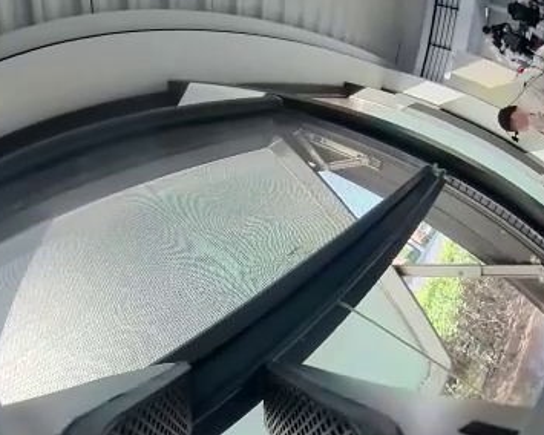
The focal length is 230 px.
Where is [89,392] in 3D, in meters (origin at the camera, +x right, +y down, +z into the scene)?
(-0.062, 0.061, 0.050)

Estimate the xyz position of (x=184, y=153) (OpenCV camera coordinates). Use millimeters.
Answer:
(-185, -143, 476)

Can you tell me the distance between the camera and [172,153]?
45.5 centimetres

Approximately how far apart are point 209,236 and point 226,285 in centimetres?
10.2

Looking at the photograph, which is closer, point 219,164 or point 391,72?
point 219,164

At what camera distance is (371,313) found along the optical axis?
476 millimetres

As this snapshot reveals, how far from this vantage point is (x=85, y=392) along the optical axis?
4.9 cm

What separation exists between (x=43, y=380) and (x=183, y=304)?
24.8cm

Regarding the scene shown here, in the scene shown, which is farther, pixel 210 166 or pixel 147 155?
pixel 210 166

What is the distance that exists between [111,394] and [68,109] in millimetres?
1198

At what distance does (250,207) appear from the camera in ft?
1.67

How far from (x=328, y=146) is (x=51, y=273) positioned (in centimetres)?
63.3

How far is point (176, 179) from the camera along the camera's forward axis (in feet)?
1.56

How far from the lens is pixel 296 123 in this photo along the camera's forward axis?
598 mm

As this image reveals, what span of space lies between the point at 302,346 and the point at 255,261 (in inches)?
12.66

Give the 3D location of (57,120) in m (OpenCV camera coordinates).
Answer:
(-0.893, -0.466, 0.719)

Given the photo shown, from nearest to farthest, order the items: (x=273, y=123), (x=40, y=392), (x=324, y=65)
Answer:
(x=40, y=392)
(x=273, y=123)
(x=324, y=65)

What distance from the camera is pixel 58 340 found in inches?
8.53

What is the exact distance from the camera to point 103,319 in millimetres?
266

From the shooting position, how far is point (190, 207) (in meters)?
0.45

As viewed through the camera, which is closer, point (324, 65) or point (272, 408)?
point (272, 408)

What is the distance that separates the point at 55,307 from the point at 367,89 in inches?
100.13

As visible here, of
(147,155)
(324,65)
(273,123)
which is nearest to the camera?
(147,155)
